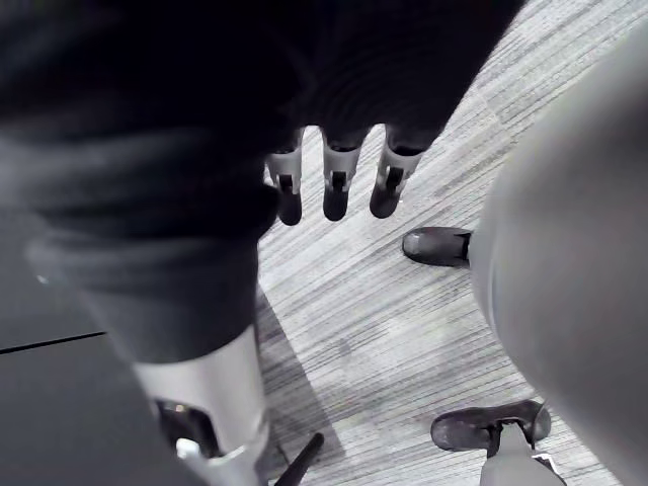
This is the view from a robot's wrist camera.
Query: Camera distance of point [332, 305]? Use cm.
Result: 67.7 cm
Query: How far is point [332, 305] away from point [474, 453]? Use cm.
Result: 37.9 cm
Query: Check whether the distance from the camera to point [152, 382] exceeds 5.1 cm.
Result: yes
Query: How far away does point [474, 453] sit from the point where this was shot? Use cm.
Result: 55.7 cm
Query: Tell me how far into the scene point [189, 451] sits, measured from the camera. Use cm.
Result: 7.6 cm
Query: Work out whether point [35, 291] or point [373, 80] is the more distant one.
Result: point [35, 291]
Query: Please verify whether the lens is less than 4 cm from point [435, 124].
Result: no
